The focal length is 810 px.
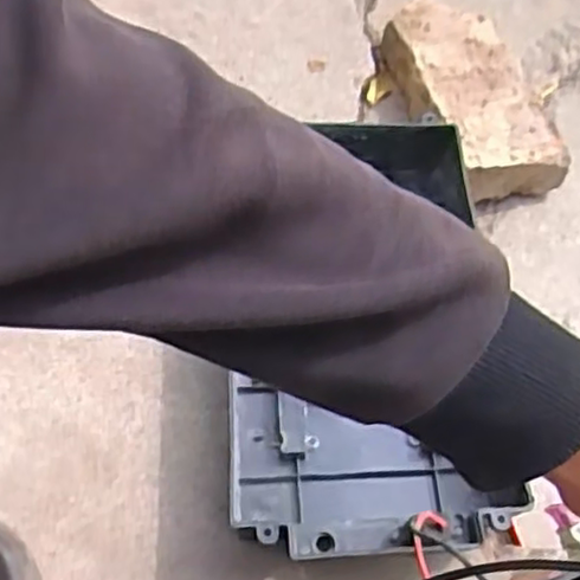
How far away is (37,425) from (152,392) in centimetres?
8.3

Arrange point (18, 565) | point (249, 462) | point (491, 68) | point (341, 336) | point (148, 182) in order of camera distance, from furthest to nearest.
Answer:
1. point (491, 68)
2. point (249, 462)
3. point (18, 565)
4. point (341, 336)
5. point (148, 182)

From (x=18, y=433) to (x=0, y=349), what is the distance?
0.078 meters

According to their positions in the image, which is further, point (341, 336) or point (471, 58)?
point (471, 58)

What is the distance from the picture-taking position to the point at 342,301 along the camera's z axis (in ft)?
0.744

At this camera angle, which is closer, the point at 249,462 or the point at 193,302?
the point at 193,302

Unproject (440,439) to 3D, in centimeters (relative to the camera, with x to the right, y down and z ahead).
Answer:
(5.2, 5.1, 27.8)

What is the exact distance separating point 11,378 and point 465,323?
45.1 centimetres

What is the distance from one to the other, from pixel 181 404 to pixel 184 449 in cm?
3.7

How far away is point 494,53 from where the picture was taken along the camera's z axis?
75.7cm

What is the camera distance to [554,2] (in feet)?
2.950

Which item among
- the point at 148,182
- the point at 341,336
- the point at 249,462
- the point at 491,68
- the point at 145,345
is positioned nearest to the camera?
the point at 148,182

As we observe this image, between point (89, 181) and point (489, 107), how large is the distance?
58.0cm

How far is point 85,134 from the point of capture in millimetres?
207

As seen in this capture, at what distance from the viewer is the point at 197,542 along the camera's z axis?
1.794ft

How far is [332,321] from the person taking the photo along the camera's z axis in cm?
22.7

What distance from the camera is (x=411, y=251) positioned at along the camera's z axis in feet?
0.809

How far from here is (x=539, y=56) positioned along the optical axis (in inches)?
33.07

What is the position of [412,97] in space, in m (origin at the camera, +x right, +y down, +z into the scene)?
(0.113, -0.177, 0.745)

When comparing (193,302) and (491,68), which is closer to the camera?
(193,302)

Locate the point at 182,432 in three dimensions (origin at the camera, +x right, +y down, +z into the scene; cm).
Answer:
(-7.7, 10.3, 59.2)

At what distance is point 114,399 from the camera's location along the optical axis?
598 millimetres

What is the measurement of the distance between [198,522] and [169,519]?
20 mm
